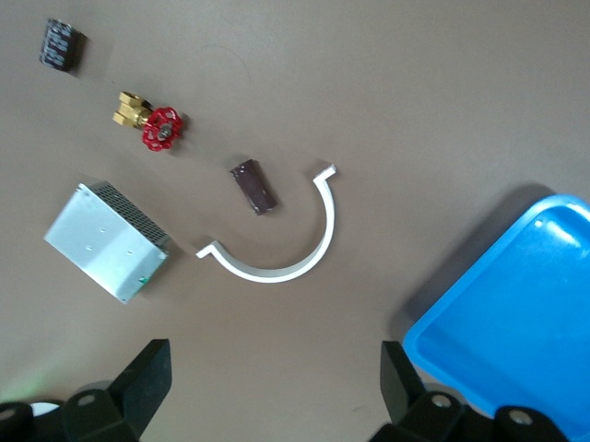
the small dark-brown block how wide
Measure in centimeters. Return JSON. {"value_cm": 2.6}
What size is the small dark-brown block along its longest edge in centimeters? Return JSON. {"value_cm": 6.2}
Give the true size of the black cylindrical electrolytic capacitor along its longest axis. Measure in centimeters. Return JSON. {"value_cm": 4.8}
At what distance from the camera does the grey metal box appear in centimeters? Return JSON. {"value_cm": 43.3}
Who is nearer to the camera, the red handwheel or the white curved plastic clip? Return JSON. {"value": "red handwheel"}
